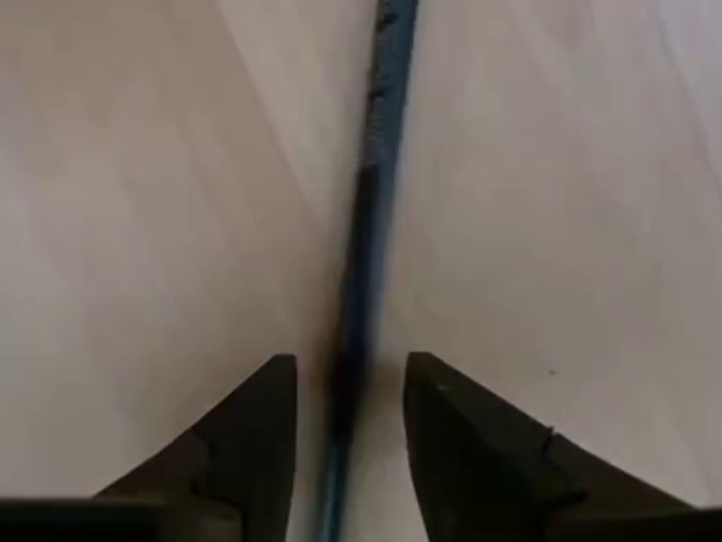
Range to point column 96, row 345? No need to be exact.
0.10 metres
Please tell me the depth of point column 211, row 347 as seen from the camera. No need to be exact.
0.11 metres
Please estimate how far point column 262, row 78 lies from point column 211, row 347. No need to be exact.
0.05 metres
